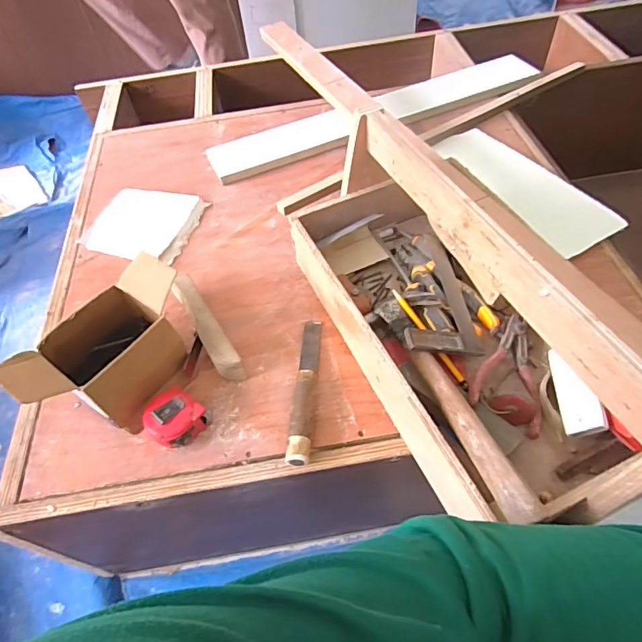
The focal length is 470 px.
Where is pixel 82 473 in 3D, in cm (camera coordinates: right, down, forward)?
(-27.7, 17.8, 54.2)

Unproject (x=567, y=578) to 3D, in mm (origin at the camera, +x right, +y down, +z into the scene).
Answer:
(143, 149, 270)

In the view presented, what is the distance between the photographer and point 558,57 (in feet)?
3.909

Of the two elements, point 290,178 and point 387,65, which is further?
point 387,65

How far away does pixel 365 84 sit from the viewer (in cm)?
126.6

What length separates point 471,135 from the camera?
0.860 m

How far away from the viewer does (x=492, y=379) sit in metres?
0.561

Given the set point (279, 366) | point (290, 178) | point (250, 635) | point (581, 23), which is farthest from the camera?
point (581, 23)

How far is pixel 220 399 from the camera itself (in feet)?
1.923

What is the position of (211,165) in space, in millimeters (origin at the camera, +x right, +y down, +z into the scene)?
(-205, -291, 871)

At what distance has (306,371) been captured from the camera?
1.910 ft

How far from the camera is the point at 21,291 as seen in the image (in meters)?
1.192

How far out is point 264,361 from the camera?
61.6 cm

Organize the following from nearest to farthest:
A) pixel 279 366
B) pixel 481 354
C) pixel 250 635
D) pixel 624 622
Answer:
pixel 250 635 < pixel 624 622 < pixel 481 354 < pixel 279 366

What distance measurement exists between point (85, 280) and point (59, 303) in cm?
5.3

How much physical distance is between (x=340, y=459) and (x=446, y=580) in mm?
278

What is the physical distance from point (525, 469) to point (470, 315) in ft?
0.625

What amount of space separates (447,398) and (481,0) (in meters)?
2.134

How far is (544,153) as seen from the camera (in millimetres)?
828

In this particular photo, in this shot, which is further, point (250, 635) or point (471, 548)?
point (471, 548)

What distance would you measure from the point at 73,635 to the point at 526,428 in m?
0.482

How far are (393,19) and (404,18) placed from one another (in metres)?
0.038

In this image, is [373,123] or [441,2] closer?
[373,123]
